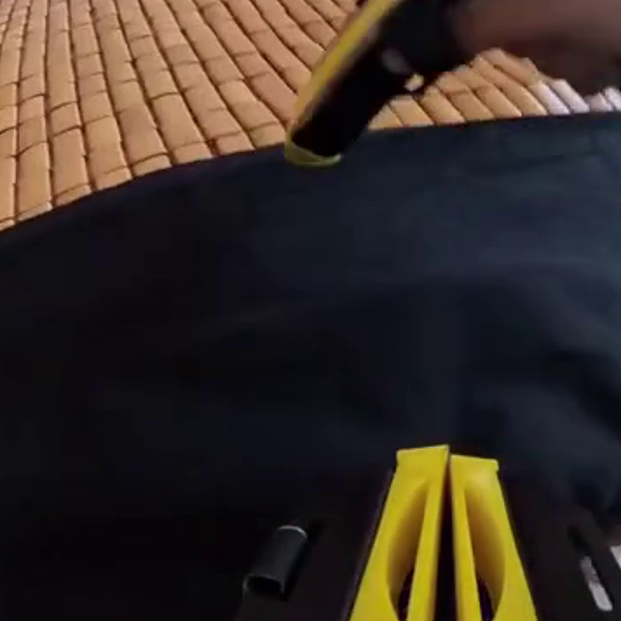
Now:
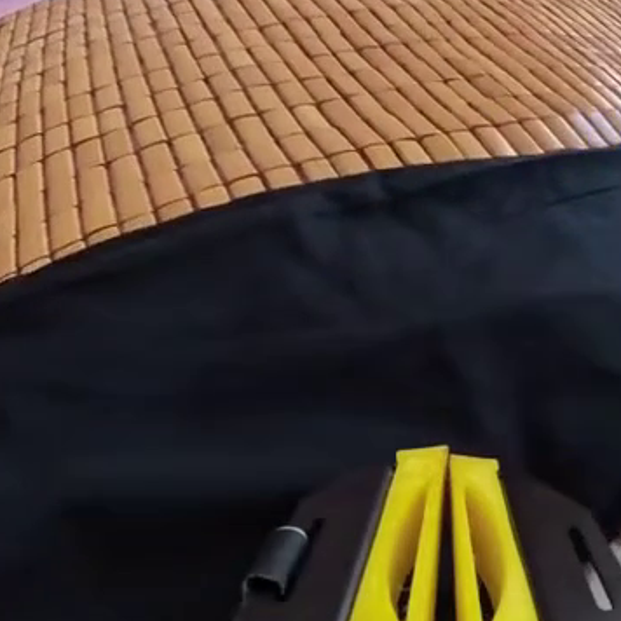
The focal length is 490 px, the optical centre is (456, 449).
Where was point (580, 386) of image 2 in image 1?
[534, 377]
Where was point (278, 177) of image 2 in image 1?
[187, 153]
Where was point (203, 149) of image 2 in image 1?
[115, 131]
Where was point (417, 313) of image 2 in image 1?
[330, 293]
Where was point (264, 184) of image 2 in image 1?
[170, 161]
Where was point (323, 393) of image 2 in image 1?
[209, 393]
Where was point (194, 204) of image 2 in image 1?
[93, 188]
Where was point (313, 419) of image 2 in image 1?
[194, 426]
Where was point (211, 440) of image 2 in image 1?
[77, 454]
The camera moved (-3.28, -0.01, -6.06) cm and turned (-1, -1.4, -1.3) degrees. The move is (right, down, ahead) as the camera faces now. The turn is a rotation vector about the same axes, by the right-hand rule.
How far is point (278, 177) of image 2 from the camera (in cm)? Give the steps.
Same point in image 1: (187, 153)
Lens distortion: too large to triangulate
Depth by eye ≈ 33.1 cm
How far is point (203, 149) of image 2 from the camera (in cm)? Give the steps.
Same point in image 1: (115, 131)
Lens distortion: too large to triangulate
Depth by eye ≈ 33.3 cm
